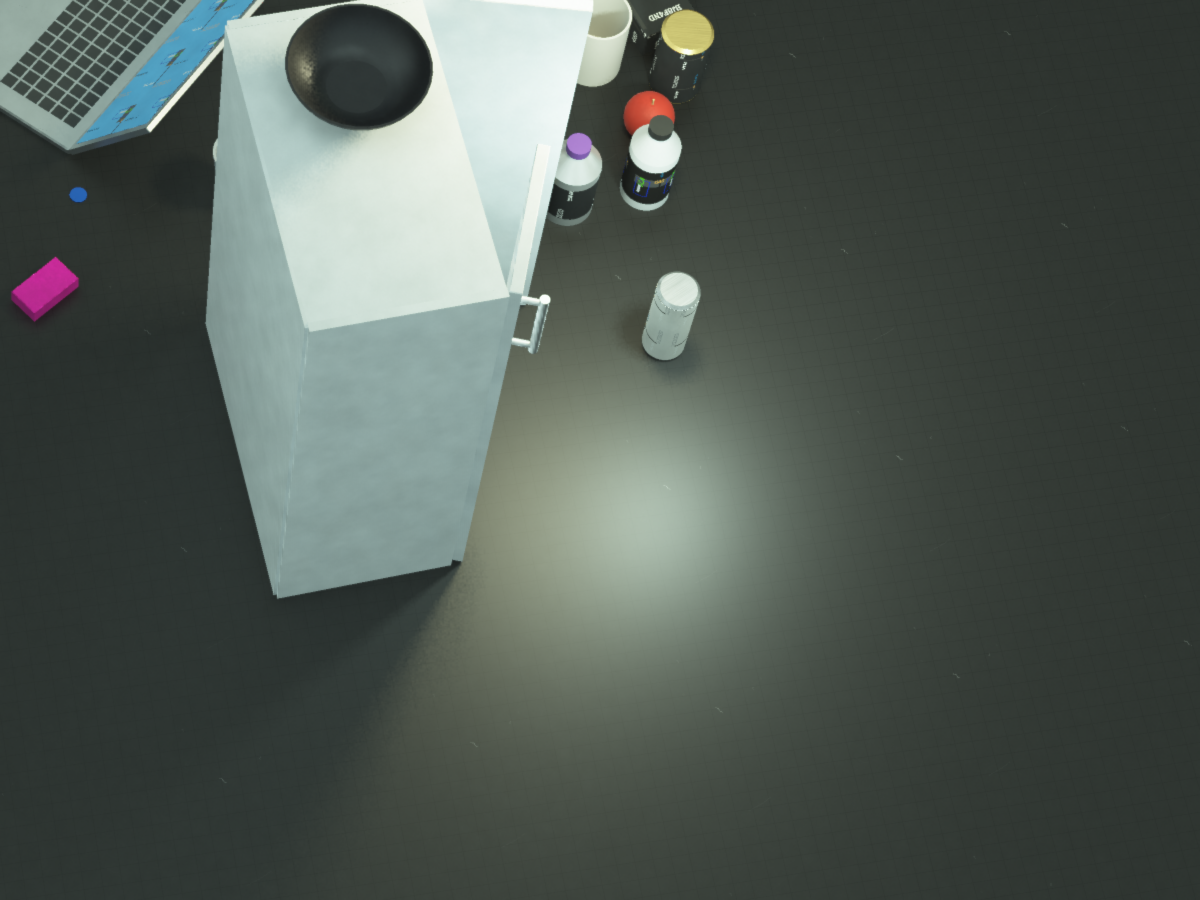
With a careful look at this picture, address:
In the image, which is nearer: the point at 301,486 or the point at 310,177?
the point at 310,177

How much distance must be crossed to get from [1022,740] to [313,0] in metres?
1.29

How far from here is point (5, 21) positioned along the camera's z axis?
175.01 inches

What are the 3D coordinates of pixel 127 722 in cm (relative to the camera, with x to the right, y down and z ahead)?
(-53.5, 30.9, 406.3)

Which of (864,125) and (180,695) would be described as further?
(864,125)

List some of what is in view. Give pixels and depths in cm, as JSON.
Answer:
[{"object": "can", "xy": [671, 315], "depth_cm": 426.0}]

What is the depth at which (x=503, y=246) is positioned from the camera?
424.5 centimetres

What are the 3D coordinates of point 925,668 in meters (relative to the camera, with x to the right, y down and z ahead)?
(0.383, 0.257, 4.223)

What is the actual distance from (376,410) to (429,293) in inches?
8.25

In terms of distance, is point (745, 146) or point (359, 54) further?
point (745, 146)

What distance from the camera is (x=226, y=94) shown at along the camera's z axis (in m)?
3.81

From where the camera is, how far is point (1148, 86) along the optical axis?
4638 millimetres

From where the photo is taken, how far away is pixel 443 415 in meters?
3.84

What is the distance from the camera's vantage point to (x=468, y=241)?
3.65 m

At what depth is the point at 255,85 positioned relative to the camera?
370.4 cm

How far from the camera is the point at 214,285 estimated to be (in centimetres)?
416.9

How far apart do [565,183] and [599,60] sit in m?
0.21

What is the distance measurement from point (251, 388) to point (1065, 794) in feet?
3.46
